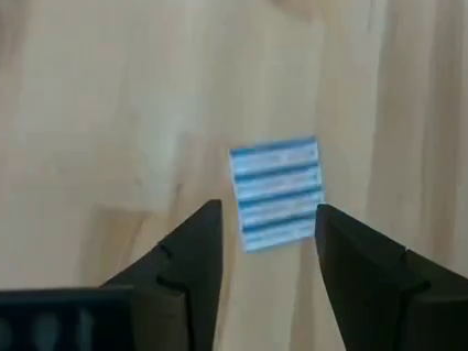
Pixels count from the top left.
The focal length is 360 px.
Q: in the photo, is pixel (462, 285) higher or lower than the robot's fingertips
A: lower
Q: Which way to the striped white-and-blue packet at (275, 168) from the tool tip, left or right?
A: right
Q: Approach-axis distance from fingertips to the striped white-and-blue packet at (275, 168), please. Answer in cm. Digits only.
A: 11.4
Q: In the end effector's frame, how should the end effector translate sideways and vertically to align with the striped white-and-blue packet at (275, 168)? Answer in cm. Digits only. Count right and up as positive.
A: 1.2, -3.0
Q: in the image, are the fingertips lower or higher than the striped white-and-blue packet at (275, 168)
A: lower
